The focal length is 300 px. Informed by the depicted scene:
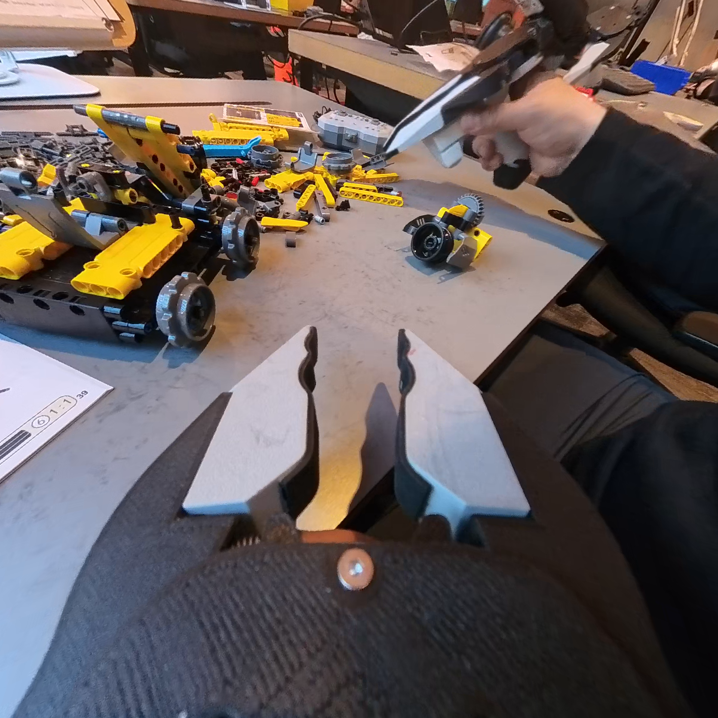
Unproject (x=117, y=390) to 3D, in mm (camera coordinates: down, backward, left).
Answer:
(16, -149, 119)

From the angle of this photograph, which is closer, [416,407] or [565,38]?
[416,407]

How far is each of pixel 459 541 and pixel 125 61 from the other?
3300mm

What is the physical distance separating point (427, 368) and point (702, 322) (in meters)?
0.419

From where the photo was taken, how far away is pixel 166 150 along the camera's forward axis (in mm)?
186

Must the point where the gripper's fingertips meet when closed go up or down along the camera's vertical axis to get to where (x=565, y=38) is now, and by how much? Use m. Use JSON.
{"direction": "up", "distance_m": 0.269}

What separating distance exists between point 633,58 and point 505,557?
4.381 metres

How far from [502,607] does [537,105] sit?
38.9 centimetres

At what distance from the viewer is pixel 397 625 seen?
44 mm

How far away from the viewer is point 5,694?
0.279ft

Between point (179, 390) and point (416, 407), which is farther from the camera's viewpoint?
point (179, 390)

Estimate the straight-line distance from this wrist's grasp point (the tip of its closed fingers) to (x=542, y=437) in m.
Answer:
0.201

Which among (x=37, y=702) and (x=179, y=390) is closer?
(x=37, y=702)

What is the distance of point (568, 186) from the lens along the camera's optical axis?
1.067ft

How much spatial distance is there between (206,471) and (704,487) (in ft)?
0.723

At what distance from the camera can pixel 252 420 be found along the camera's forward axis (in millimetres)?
83

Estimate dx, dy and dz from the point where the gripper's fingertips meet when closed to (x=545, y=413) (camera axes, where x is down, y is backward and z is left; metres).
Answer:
(0.063, -0.115, -0.165)

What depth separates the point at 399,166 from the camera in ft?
1.399

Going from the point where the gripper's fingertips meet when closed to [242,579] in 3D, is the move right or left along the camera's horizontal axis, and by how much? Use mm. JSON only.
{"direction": "left", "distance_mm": 18}

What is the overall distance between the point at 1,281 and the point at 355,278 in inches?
7.65

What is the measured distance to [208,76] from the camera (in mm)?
1786

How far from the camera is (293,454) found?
74 mm

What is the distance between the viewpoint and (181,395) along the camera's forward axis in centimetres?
15.2

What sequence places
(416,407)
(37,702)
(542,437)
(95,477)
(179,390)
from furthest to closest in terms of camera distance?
(542,437)
(179,390)
(95,477)
(416,407)
(37,702)

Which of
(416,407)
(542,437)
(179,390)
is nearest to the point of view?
(416,407)

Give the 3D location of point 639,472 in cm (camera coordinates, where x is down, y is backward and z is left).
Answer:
(6.5, -17.3, -16.1)

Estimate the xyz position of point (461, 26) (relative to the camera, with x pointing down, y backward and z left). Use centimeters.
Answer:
(-264.4, -239.8, -81.7)
